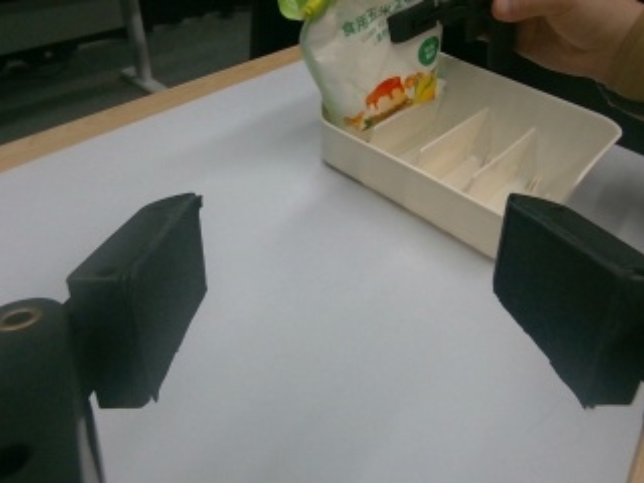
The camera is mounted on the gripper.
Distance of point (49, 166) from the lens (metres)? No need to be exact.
0.39 metres
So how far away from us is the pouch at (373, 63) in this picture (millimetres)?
373 millimetres
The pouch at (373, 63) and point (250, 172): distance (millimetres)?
149 millimetres
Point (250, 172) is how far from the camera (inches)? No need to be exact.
16 inches
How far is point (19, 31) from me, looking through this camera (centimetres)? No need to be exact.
145 centimetres
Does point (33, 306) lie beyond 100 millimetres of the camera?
No
